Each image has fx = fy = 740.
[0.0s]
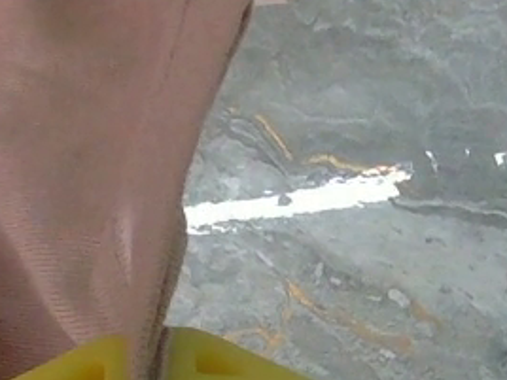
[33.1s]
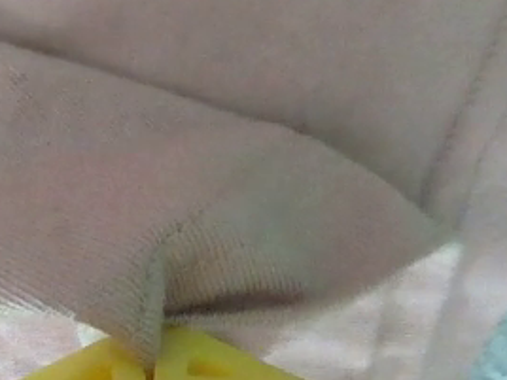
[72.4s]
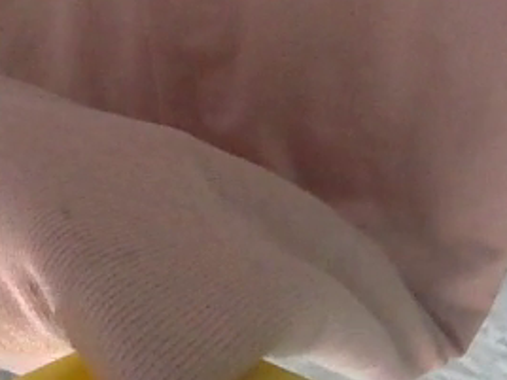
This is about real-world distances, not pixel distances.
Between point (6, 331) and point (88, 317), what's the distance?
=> 2.1 centimetres
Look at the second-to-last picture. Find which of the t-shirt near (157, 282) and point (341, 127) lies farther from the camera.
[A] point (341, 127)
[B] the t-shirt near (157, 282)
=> [A] point (341, 127)
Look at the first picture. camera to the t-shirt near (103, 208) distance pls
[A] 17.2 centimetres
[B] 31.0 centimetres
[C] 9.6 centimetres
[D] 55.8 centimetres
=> [A] 17.2 centimetres
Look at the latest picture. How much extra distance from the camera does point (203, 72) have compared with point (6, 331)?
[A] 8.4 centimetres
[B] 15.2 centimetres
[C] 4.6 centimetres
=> [B] 15.2 centimetres
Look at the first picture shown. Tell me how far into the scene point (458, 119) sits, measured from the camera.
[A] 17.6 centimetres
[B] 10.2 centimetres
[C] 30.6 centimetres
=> [A] 17.6 centimetres
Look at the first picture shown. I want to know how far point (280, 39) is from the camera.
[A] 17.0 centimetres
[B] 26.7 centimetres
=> [A] 17.0 centimetres
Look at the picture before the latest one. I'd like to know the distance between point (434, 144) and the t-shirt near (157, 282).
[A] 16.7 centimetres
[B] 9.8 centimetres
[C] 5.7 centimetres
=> [C] 5.7 centimetres
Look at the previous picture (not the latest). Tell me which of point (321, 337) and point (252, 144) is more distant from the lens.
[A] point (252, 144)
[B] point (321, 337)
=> [B] point (321, 337)
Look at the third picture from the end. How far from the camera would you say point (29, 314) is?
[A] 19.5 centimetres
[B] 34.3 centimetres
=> [A] 19.5 centimetres
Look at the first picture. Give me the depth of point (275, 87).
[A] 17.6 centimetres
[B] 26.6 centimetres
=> [A] 17.6 centimetres
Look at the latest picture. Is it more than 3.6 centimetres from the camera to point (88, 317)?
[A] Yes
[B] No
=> [A] Yes
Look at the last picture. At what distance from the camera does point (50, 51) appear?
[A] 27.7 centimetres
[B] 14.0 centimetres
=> [A] 27.7 centimetres
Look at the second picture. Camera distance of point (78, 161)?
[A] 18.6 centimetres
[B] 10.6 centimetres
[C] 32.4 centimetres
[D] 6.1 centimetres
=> [B] 10.6 centimetres
